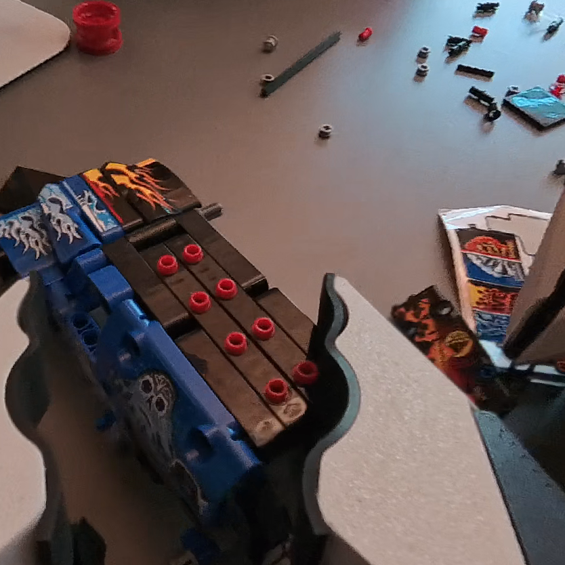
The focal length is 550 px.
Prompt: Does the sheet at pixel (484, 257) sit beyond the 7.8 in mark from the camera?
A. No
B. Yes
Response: B

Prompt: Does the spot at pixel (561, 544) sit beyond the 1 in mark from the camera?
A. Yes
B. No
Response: A

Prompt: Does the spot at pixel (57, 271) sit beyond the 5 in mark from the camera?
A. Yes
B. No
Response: A

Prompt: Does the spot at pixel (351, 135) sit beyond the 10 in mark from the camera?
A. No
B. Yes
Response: B

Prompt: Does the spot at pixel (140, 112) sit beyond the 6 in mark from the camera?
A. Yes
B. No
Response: A

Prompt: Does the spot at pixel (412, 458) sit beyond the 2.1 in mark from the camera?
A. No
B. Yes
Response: B

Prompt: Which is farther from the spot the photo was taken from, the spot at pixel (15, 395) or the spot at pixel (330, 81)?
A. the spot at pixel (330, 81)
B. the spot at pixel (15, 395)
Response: A

